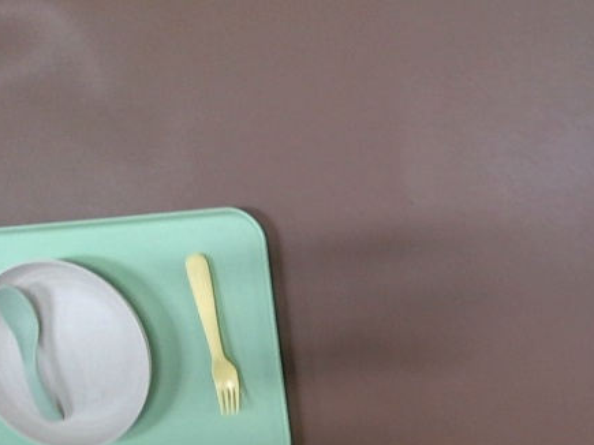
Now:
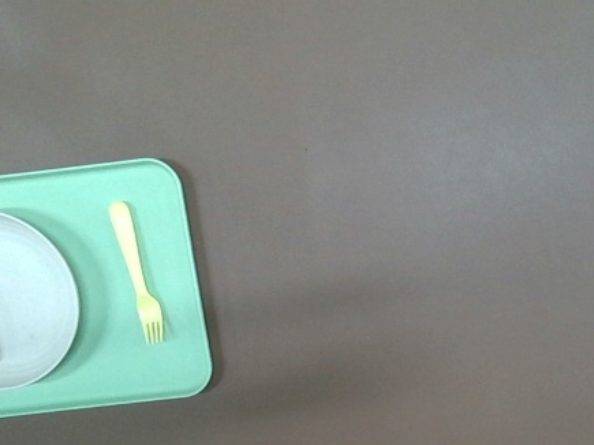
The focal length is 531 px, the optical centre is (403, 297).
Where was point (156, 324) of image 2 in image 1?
[232, 391]
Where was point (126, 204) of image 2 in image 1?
[204, 256]
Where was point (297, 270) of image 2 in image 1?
[392, 343]
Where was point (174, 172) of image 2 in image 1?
[257, 223]
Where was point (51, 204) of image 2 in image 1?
[125, 253]
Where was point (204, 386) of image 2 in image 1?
out of view
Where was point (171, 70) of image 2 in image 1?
[259, 105]
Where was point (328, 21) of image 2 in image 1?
[447, 47]
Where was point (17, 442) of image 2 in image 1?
out of view
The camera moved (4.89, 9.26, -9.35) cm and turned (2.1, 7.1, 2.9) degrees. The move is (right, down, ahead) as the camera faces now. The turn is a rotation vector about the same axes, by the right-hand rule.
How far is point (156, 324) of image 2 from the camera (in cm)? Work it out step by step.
Same point in image 1: (232, 391)
Lens distortion: small
Without the rotation = (232, 391) rotated by (-2.1, -7.1, -2.9) degrees = (160, 427)
Disparity in y = 427 − 324 = 103 px
Pixels from centre = 427 − 297 = 130 px
Depth = (focal length × move down − pixels from centre × move ahead) / disparity = (531 × 9.26 − 130 × (-9.35)) / 103 = (4917.06 − (-1215.5)) / 103 = 6132.56 / 103 = 59.5 cm
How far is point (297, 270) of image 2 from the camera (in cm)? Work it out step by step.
Same point in image 1: (392, 343)
Lens distortion: small
Without the rotation = (392, 343) rotated by (-2.1, -7.1, -2.9) degrees = (328, 365)
Disparity in y = 365 − 270 = 95 px
Pixels from centre = 365 − 297 = 68 px
Depth = (focal length × move down − pixels from centre × move ahead) / disparity = (531 × 9.26 − 68 × (-9.35)) / 95 = (4917.06 − (-635.8)) / 95 = 5552.86 / 95 = 58.5 cm
